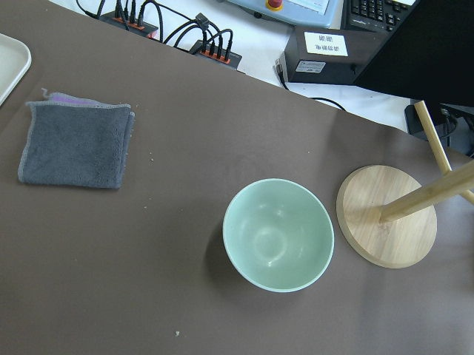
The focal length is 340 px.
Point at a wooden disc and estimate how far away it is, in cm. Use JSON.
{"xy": [395, 244], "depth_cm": 46.9}
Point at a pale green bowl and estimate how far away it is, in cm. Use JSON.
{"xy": [277, 228], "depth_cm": 44.8}
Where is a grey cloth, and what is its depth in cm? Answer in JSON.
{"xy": [78, 138], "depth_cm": 45.3}
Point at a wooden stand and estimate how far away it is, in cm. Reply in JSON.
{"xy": [386, 210], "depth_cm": 47.3}
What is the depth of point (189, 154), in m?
0.48
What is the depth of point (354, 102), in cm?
69.1
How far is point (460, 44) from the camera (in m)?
0.45
